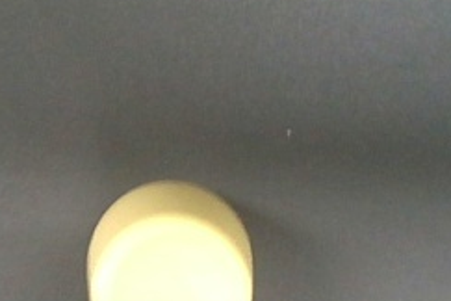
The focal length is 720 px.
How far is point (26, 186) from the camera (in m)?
0.338
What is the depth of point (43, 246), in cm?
34.1
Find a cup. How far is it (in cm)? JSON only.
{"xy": [171, 277], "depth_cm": 24.8}
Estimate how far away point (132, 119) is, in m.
0.333
